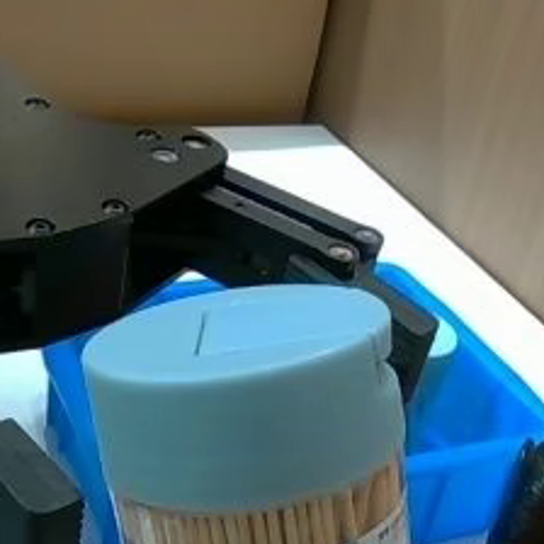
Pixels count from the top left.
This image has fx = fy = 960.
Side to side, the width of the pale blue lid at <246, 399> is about 4.2 cm.
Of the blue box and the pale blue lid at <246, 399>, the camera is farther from the blue box.
